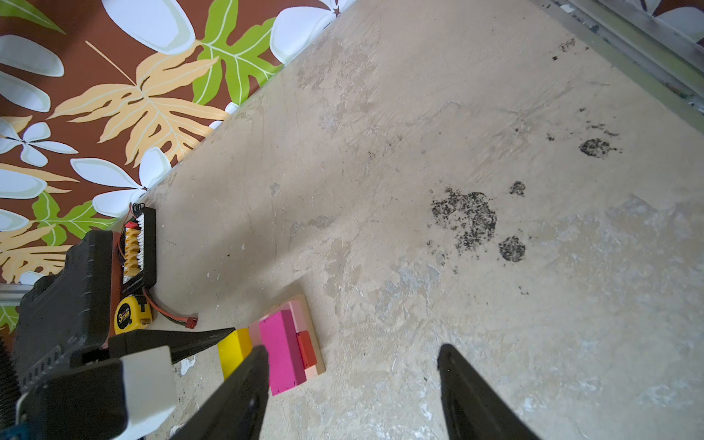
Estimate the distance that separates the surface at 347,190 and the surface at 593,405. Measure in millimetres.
249

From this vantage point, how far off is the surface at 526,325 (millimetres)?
185

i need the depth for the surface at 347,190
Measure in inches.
11.2

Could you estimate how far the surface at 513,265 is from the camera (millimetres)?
198

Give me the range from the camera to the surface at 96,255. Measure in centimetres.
41.3

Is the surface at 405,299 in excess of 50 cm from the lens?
Nope

